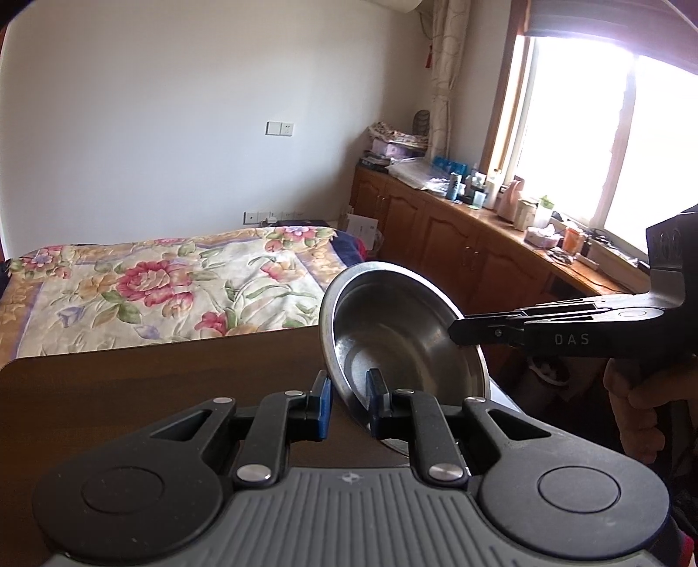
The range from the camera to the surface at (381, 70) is 179.1 cm.
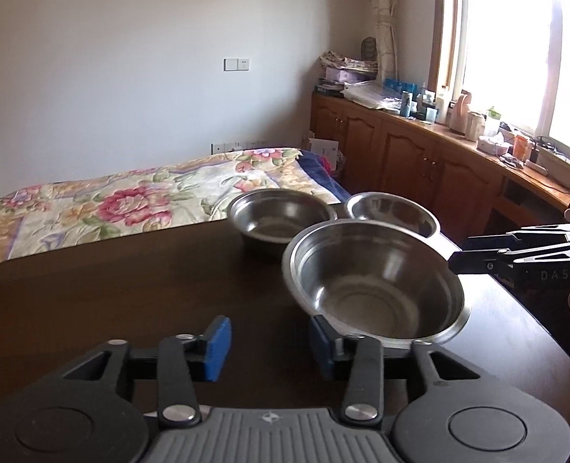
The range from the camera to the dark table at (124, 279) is 30.2 cm.
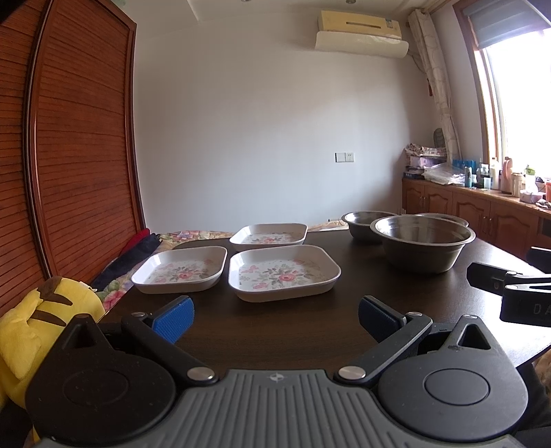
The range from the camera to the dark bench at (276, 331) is 24.8 cm.
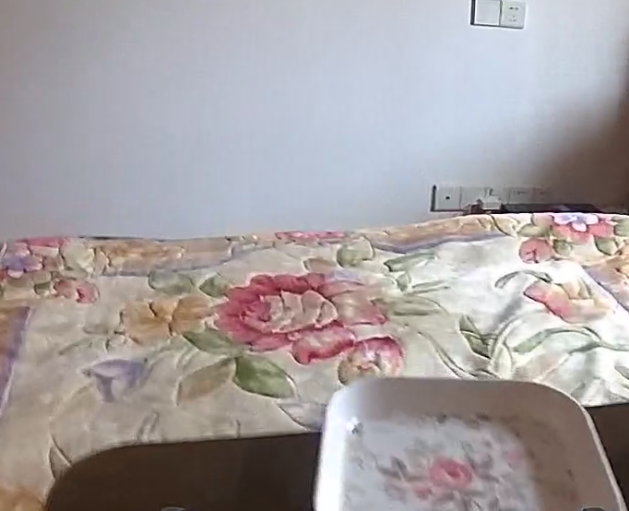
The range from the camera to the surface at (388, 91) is 200.5 cm.
